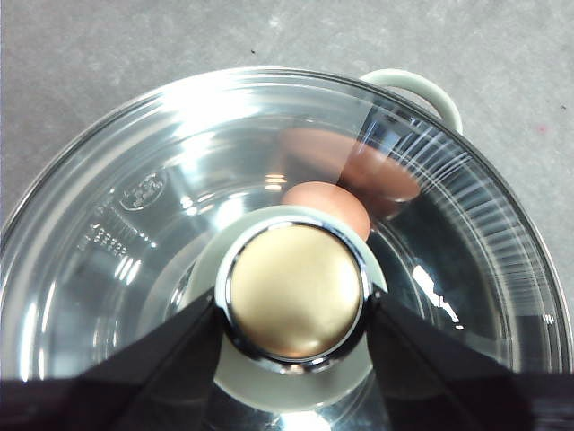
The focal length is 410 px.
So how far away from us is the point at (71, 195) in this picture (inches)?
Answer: 7.2
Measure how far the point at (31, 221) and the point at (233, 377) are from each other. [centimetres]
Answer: 11.2
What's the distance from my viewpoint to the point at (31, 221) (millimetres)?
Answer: 174
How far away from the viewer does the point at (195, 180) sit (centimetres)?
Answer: 22.6
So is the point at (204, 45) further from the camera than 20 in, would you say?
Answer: no
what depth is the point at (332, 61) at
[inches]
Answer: 15.2
